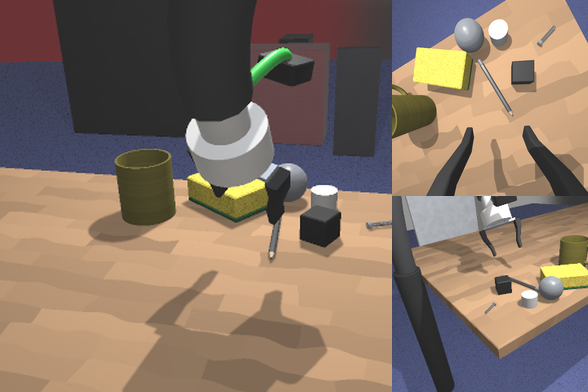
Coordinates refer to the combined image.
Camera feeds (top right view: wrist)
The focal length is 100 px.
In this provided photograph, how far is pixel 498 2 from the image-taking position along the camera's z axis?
80.3 cm

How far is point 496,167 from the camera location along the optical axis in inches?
8.39

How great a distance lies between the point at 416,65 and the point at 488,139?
21.9cm

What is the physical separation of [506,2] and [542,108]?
0.234 metres

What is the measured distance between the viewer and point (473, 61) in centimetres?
21.6

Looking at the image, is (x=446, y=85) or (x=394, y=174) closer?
(x=446, y=85)

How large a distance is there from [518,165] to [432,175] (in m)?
0.216

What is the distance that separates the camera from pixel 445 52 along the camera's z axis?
18.5 centimetres

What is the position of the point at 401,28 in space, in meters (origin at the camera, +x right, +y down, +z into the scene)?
(-0.901, -0.715, 0.976)

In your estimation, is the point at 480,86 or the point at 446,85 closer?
the point at 446,85

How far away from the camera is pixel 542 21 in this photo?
190mm

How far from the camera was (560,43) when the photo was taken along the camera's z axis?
18.5cm

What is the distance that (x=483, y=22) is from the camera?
0.210 m

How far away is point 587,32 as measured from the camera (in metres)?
0.699

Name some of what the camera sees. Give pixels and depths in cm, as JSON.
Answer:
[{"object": "mug", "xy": [411, 112], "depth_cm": 17.3}, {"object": "bolt", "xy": [547, 34], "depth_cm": 18.2}, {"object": "ball", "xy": [469, 35], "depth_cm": 16.2}, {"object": "cap", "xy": [498, 32], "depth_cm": 17.8}, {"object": "cube", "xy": [522, 72], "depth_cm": 16.3}, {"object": "pencil", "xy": [495, 86], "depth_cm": 20.0}]

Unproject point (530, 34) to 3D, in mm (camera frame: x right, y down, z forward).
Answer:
(82, -130, 194)

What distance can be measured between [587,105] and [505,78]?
0.534 ft
